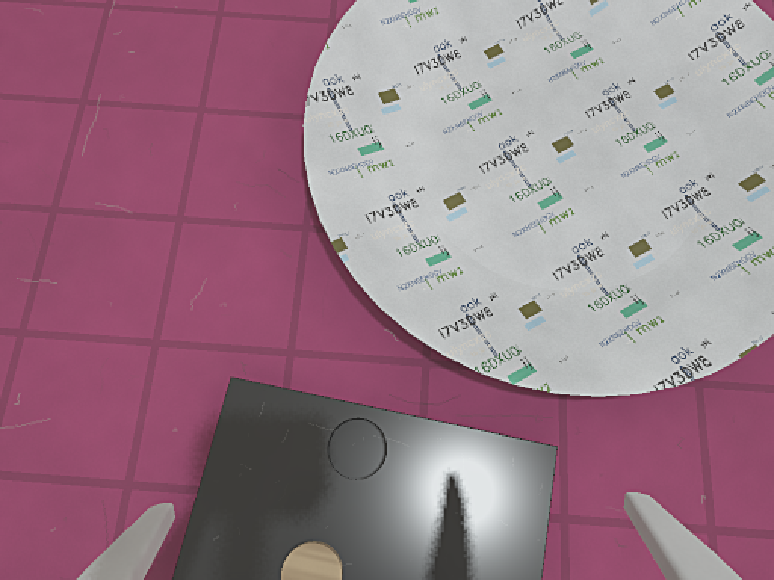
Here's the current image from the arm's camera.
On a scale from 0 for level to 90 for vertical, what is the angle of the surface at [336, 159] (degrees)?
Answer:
23 deg.
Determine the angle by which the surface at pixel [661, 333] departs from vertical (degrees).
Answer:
68 deg.
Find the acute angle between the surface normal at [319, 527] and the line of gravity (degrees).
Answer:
0 deg.
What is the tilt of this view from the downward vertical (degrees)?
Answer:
17 deg.
